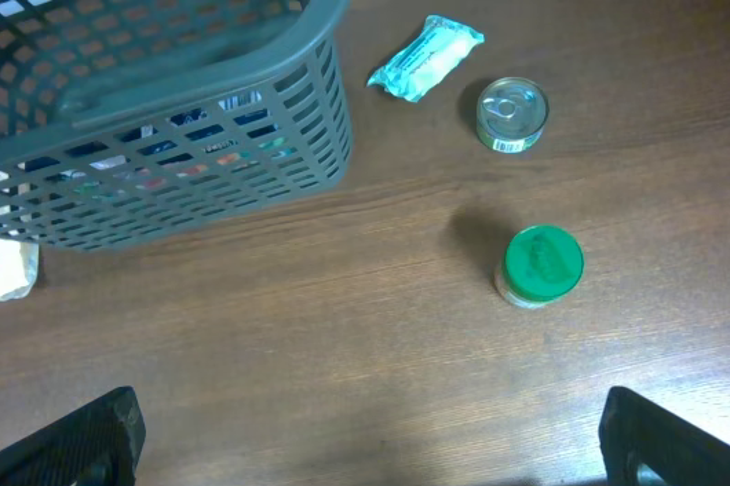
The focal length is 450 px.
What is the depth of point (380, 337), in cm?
47.1
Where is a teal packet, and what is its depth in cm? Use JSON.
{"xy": [422, 64], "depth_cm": 49.9}
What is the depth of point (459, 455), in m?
0.434
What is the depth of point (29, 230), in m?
0.392
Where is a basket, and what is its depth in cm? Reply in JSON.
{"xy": [143, 119], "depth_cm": 24.7}
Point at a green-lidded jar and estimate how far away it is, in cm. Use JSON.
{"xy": [540, 267], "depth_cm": 38.4}
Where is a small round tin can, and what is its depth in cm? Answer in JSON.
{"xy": [513, 102], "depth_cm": 47.9}
